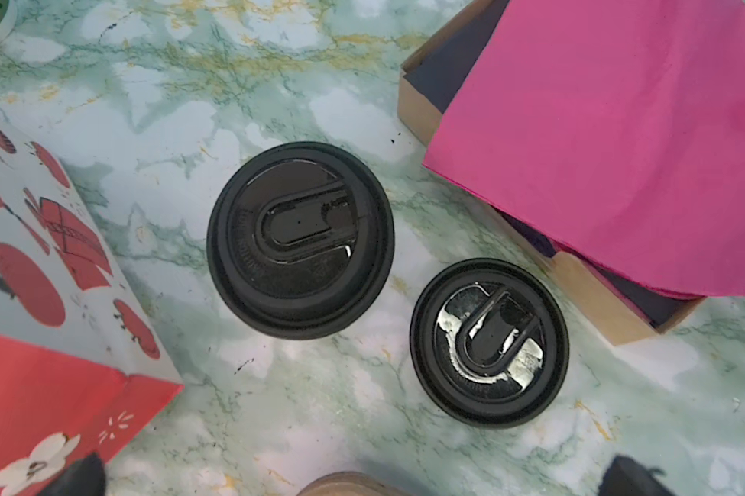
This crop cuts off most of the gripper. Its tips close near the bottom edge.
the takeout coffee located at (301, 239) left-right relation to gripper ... left
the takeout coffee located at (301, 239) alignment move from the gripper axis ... left: 1.8 cm, then down: 3.1 cm
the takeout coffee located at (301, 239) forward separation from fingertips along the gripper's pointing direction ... 13.2 cm
